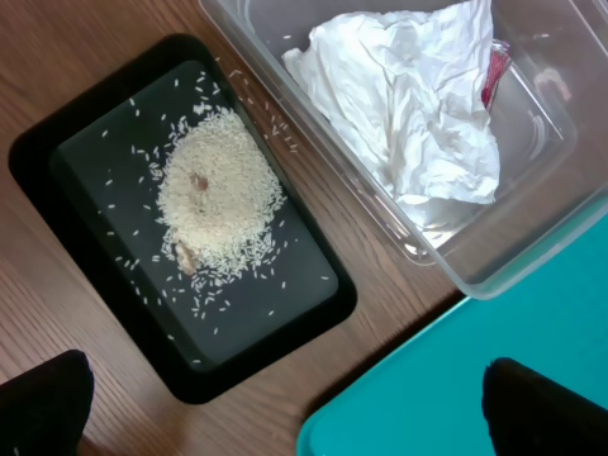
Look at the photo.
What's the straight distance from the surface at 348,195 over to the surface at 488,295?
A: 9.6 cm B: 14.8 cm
B

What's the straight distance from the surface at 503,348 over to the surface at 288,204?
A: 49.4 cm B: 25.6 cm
B

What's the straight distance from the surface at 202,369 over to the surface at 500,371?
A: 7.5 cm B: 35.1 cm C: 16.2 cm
B

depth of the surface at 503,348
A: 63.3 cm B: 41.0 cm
B

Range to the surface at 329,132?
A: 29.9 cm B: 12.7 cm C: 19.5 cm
A

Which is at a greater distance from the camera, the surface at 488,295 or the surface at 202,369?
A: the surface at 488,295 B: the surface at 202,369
B

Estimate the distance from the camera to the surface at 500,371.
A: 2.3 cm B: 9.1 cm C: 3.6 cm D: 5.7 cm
B

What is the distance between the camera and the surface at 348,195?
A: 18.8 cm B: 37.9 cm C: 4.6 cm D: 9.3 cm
B

